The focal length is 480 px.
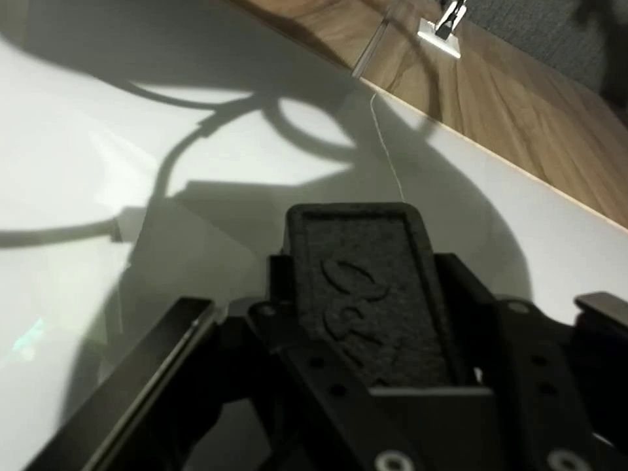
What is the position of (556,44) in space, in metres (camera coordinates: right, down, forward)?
(0.613, -0.485, 1.265)

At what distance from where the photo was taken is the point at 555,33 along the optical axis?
1251 mm

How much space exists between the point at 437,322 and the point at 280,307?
0.05m

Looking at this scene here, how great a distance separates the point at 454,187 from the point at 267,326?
346 mm

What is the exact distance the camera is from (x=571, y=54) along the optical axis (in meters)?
1.27

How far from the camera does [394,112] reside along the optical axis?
48.6 centimetres

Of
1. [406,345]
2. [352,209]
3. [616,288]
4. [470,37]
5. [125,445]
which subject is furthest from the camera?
[470,37]

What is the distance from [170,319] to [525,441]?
0.08 m

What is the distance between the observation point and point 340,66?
0.51 m

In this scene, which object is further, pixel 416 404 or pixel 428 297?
pixel 428 297

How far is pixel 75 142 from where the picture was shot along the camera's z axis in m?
0.25

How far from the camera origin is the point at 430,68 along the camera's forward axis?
671mm

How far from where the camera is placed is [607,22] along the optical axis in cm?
121.4

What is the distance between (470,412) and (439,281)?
0.07m

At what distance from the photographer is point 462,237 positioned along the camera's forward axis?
1.232 feet

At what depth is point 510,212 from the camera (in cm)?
44.1

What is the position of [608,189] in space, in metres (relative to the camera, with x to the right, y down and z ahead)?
(0.365, -0.057, 0.624)

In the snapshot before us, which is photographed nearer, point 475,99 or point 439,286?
point 439,286

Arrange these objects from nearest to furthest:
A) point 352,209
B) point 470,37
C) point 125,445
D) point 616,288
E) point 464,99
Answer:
point 125,445 < point 352,209 < point 616,288 < point 464,99 < point 470,37

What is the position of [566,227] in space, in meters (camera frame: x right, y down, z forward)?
(0.240, -0.008, 0.477)

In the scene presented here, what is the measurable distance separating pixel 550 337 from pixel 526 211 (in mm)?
381

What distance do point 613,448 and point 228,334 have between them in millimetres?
82

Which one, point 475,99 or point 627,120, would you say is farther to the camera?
point 627,120
